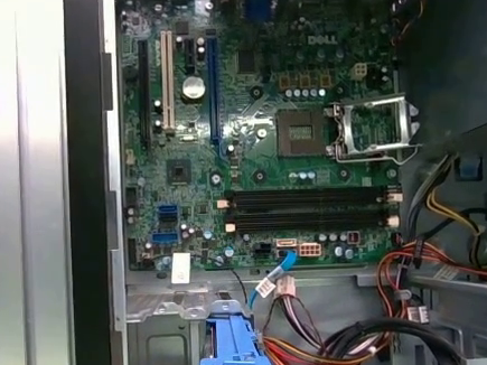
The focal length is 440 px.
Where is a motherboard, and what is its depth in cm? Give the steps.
Location: (234, 86)
Edges: (257, 6), (264, 265)
Size in pixels = sqrt((264 - 257)^2 + (265 - 6)^2) = 259 px
Real size: about 22.8 cm
Depth = focal length * real size / size in pixels = 440 * 22.8 / 259 = 38.7 cm
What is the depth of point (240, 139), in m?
0.392
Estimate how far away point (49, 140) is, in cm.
40.8
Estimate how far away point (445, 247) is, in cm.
40.3
